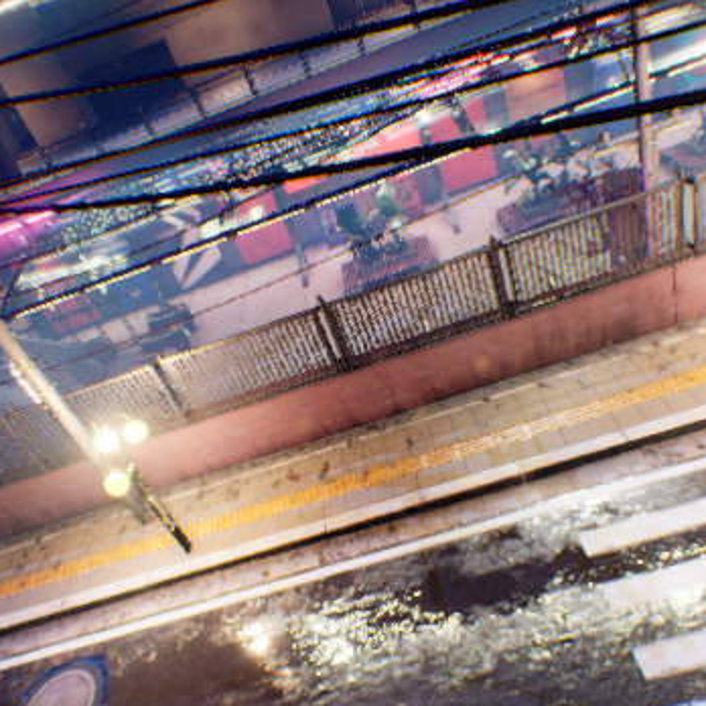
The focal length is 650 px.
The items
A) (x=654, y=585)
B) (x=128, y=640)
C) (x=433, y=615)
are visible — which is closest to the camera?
(x=654, y=585)

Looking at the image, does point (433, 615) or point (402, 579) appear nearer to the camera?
point (433, 615)

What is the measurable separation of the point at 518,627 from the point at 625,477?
2486 mm

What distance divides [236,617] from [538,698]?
398 cm

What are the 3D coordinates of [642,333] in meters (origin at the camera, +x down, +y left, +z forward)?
(-0.23, -4.33, 9.80)

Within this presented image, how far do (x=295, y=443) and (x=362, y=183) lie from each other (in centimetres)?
980

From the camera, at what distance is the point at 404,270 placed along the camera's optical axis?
87.5 feet

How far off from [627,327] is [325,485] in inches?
199

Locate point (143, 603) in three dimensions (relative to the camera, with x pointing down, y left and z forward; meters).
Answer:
(3.62, 3.01, 8.96)

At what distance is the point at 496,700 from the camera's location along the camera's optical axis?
627 centimetres

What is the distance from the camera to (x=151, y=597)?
9.01m

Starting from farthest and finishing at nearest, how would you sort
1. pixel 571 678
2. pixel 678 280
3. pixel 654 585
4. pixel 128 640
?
pixel 678 280
pixel 128 640
pixel 654 585
pixel 571 678

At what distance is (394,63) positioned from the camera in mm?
29450

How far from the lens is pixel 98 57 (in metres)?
47.5

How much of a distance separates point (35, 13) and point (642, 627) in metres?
53.2

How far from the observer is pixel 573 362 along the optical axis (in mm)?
9880

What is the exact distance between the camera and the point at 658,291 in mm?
9450

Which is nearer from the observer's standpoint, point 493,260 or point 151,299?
point 493,260

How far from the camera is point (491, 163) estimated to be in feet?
104

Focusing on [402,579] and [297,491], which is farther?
[297,491]

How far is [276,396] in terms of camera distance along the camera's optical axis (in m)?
9.79

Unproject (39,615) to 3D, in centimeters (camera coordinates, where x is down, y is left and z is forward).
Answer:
(390, 461, 918)

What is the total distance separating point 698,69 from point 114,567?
106 ft
